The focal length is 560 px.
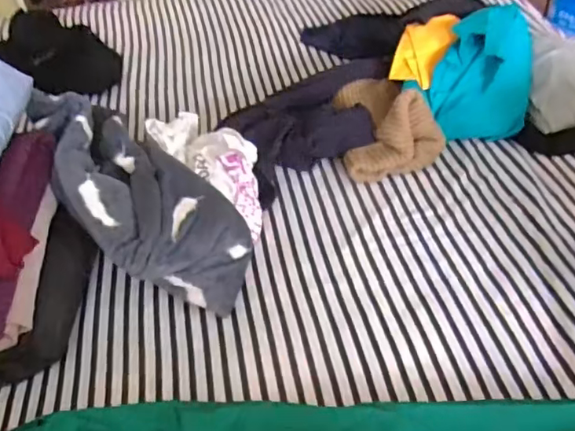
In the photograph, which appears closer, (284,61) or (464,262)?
(464,262)

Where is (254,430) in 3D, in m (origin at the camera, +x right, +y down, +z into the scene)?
(-0.033, 0.219, 0.569)

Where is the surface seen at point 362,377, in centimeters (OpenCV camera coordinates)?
(8.4, 18.1, 62.1)

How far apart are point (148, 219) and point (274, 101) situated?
17.26 inches

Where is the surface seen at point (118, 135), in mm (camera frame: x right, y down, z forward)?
(-236, -111, 776)

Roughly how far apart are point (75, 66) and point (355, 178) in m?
0.633

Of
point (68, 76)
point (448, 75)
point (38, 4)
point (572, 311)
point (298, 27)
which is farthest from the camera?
point (38, 4)

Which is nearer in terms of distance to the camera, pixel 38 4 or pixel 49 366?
pixel 49 366

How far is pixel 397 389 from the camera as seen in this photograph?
60.5cm

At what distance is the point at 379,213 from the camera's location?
0.817 m

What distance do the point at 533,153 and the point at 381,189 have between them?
254 mm

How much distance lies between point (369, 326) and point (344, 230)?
16.8cm

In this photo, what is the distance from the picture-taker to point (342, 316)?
68.8cm

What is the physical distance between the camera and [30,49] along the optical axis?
1.064m

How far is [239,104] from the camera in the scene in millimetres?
1072

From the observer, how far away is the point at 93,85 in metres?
1.146

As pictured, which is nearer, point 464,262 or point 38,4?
point 464,262

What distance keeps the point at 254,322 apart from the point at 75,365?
0.222 meters

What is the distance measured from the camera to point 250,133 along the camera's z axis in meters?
0.890

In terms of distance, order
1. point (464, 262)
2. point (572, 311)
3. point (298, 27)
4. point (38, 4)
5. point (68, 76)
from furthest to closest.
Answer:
point (38, 4), point (298, 27), point (68, 76), point (464, 262), point (572, 311)

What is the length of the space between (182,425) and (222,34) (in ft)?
3.225

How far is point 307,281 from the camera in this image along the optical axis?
2.411 ft

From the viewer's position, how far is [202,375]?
648 mm
